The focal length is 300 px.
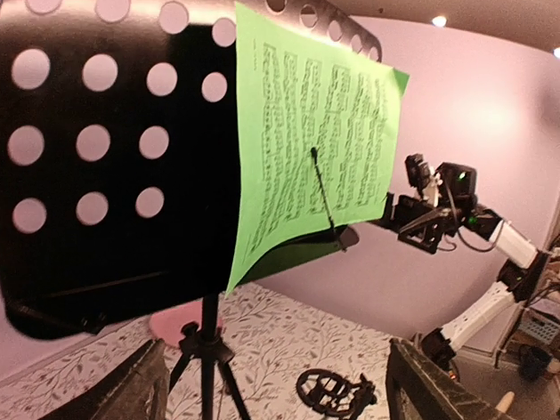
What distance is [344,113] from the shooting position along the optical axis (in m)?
0.312

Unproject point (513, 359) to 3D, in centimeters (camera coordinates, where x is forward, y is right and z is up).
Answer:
(70.3, 76.0, -49.1)

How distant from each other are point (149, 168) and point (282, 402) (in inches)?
23.38

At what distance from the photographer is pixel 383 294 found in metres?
0.896

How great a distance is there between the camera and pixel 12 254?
0.433 feet

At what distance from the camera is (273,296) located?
979mm

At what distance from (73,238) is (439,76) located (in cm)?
89.4

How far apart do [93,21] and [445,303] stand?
100.2cm

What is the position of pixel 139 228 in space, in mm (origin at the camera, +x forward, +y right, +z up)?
(198, -99, -13)

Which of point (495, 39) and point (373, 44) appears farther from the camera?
point (495, 39)

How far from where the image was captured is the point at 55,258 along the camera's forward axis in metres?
0.155

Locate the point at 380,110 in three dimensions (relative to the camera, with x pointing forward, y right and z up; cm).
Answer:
(33.9, 12.1, 11.9)

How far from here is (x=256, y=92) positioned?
0.180 metres

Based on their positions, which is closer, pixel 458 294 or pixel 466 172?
pixel 466 172

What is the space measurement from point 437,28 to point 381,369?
962mm

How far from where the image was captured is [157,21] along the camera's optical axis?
15.2 cm

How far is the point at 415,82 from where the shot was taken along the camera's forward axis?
75.2 cm

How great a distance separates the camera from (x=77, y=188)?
154 millimetres

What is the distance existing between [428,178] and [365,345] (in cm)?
56.1

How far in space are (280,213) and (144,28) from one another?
0.199 metres

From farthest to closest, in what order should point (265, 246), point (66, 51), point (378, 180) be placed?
point (378, 180)
point (265, 246)
point (66, 51)

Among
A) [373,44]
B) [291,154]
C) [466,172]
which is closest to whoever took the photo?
[291,154]

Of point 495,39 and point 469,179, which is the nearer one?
point 469,179
